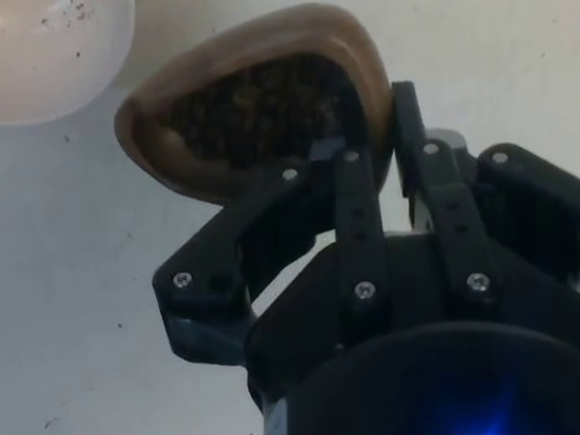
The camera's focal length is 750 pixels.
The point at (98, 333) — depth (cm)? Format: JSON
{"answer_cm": 52.1}
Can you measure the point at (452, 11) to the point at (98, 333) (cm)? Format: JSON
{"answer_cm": 31.2}
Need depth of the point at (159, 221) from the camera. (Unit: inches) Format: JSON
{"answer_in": 18.5}
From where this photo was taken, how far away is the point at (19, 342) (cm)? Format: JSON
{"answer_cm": 51.7}
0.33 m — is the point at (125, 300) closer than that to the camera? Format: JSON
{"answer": false}
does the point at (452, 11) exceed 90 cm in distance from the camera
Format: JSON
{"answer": false}
